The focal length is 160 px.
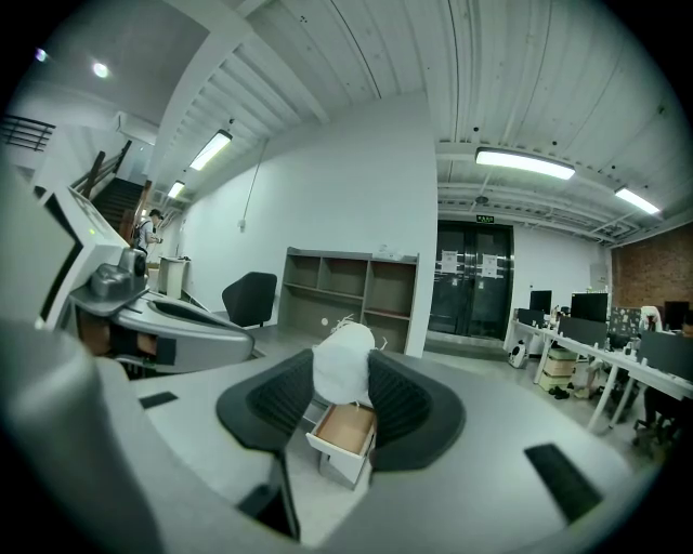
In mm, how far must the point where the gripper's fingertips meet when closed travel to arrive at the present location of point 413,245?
897

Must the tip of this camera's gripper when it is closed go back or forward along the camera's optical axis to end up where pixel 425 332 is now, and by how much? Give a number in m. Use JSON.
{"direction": "forward", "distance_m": 0.705}

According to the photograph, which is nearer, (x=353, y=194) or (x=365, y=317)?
(x=365, y=317)

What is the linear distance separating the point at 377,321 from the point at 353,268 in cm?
35.9

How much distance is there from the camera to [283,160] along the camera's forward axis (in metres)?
1.50

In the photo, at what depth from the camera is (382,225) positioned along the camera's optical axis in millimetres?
971

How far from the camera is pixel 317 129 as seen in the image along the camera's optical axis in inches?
52.68

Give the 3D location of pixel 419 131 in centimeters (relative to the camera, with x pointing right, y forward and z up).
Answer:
(54.2, 90.7, 103.7)

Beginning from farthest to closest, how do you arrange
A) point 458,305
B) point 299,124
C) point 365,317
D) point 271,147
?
point 458,305
point 271,147
point 299,124
point 365,317

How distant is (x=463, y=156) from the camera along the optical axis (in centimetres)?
134.2

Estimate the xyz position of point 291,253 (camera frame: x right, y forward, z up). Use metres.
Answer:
(-0.377, 1.118, 0.139)

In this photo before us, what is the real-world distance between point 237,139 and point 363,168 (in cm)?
213.6

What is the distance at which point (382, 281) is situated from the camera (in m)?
0.94

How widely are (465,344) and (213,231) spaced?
15.705 feet

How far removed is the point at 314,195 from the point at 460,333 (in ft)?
11.48

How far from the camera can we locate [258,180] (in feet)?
5.48

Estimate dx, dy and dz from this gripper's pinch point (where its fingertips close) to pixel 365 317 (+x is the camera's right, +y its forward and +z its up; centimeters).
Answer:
(12.1, 79.1, -19.7)

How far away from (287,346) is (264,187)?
1.65 metres

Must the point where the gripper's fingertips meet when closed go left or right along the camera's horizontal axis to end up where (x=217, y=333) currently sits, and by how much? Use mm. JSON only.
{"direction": "left", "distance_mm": 85}

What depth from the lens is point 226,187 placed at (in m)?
2.10

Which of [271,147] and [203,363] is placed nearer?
[203,363]

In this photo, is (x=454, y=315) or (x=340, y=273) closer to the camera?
(x=340, y=273)

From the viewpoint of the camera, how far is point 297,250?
1163mm

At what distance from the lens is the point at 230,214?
6.239 ft

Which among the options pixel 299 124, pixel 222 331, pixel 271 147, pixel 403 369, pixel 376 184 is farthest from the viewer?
pixel 271 147

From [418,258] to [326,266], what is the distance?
0.56 meters

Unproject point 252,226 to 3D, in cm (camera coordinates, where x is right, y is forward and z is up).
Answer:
(-99.3, 158.7, 50.2)
